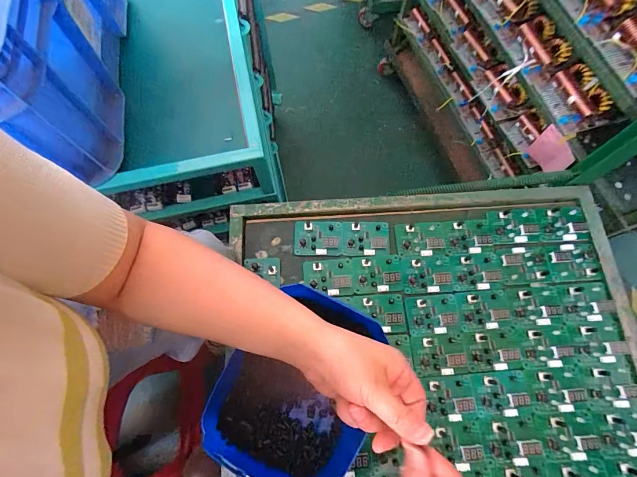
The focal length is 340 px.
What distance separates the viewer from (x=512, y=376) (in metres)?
0.44

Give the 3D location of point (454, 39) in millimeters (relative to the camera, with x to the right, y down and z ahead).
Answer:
(349, -512, 864)

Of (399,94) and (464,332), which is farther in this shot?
(399,94)

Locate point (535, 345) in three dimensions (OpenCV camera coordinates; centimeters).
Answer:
(28.8, 14.2, 44.6)

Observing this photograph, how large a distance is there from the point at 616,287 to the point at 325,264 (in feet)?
1.31

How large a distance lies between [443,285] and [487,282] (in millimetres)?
62

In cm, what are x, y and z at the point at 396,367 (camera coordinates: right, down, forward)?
(6.9, 11.5, 30.0)

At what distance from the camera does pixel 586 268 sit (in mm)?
474

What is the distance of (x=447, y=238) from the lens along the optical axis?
0.49 m

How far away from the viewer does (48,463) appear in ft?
0.71

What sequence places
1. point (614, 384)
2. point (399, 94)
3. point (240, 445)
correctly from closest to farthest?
point (240, 445)
point (614, 384)
point (399, 94)

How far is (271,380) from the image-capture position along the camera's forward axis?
1.322ft

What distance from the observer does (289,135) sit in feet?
4.35

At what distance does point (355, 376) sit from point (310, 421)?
0.524ft

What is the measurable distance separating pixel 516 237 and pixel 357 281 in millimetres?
244

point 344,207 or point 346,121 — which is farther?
point 346,121

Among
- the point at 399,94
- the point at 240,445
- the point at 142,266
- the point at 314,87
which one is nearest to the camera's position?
the point at 142,266

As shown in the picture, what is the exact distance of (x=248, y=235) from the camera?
509mm

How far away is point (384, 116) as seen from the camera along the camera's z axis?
123.0 centimetres

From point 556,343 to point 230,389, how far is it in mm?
423

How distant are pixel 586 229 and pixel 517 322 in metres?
0.18

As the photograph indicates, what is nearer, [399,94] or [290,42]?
[399,94]

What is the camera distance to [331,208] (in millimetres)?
512
